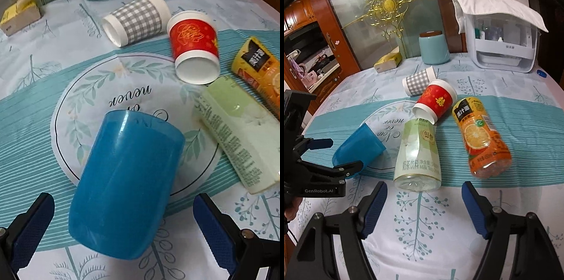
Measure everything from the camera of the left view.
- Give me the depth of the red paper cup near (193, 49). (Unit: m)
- about 0.162 m
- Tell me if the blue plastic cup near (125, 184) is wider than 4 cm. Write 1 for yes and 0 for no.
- 1
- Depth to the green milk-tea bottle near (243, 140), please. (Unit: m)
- about 0.123 m
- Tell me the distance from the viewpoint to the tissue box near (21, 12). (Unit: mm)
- about 293 mm
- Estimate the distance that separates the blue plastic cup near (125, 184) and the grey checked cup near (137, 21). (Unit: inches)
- about 8.3 in
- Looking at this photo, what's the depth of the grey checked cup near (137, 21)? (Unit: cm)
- about 20.0 cm
